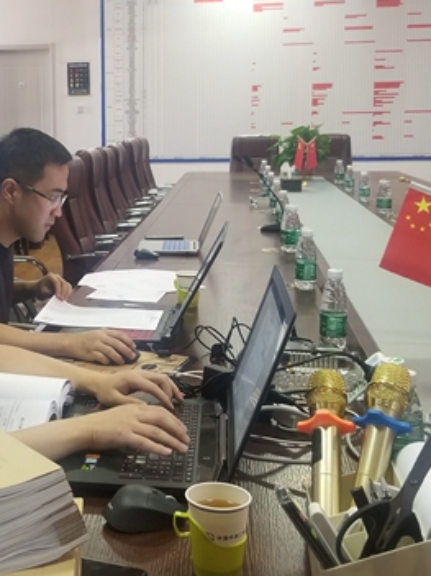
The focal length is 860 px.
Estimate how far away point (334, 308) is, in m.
1.931
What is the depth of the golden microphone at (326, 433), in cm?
101.8
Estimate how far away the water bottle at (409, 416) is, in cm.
126.9
